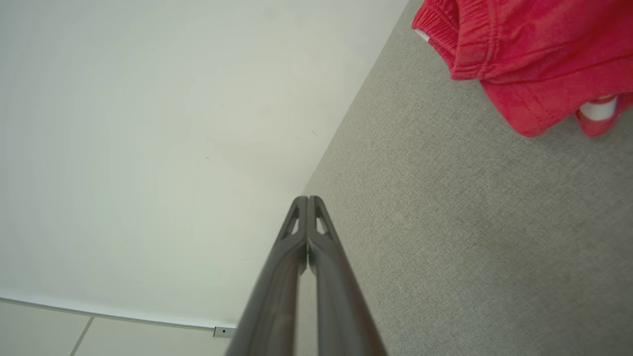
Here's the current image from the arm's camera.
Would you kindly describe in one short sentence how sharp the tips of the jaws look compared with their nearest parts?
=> The tips look fairly sharp, while the nearest parts are blurred.
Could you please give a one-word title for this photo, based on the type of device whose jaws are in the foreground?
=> Gripper
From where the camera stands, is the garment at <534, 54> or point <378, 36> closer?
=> It's the garment at <534, 54>.
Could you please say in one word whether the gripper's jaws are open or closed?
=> Closed
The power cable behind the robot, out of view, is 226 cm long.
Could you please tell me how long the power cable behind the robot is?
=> 226 cm long
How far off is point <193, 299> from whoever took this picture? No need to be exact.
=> 99 centimetres or so.
